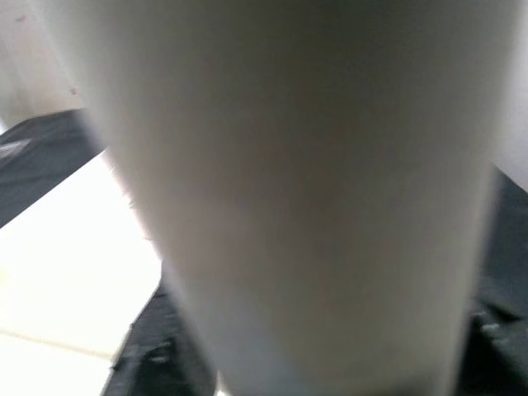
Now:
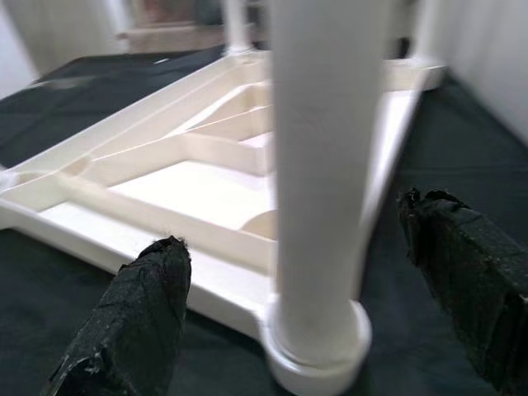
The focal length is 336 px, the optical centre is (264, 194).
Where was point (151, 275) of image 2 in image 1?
on the gripper
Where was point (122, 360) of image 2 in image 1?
on the gripper
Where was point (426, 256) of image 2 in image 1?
on the gripper
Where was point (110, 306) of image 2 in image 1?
on the gripper
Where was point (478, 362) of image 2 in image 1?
on the gripper
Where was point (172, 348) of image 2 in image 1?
on the gripper
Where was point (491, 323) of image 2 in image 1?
on the gripper
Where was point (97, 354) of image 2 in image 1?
on the gripper
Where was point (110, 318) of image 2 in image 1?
on the gripper
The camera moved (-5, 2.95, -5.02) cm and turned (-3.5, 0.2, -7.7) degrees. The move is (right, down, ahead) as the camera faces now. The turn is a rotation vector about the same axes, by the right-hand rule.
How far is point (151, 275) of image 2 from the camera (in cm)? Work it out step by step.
In image 1: it moves with the camera, so can't triangulate
Estimated depth ≈ 7.8 cm
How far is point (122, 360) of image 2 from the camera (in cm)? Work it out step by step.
In image 1: it moves with the camera, so can't triangulate
Estimated depth ≈ 6.2 cm
